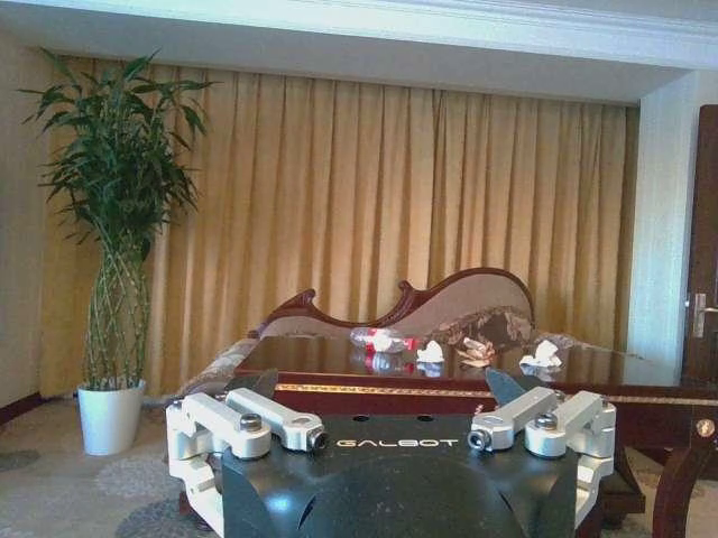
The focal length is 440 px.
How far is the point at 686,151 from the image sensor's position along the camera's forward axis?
2.49 meters

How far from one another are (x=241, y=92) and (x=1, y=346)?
219.4 centimetres

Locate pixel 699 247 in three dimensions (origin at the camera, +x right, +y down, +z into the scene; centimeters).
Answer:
(183.2, -15.0, 236.6)

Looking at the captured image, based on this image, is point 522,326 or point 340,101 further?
point 340,101

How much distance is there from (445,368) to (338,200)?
2184mm

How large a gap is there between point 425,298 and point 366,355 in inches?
59.40

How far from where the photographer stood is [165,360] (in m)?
3.05

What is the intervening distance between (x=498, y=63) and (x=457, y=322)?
1530mm

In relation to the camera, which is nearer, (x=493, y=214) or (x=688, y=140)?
(x=688, y=140)

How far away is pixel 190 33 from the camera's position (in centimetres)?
239.4

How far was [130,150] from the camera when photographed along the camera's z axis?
2257 mm

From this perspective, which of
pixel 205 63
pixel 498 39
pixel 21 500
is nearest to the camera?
pixel 21 500

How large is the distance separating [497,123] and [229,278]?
224.4 centimetres

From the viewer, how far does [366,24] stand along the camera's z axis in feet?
7.54

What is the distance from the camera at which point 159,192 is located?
92.94 inches

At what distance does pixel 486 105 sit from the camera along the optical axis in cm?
323.7

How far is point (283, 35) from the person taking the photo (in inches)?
92.83

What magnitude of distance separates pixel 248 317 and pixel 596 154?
2.84 metres

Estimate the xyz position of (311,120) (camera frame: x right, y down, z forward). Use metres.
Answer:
(-0.347, -1.087, 3.101)

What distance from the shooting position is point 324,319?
258.9 cm

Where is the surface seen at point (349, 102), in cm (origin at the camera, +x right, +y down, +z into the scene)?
(-7.9, -122.2, 311.9)

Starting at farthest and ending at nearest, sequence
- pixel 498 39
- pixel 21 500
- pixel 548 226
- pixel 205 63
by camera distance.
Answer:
pixel 548 226 → pixel 205 63 → pixel 498 39 → pixel 21 500

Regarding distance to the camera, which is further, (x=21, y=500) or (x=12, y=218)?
(x=12, y=218)
